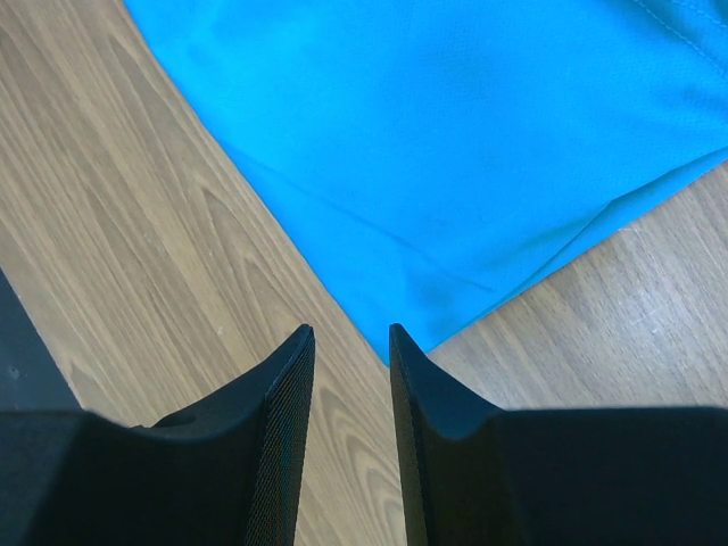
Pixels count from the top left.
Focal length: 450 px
What is the distance between the camera and the teal t-shirt at pixel (455, 171)?
Answer:
19.7 cm.
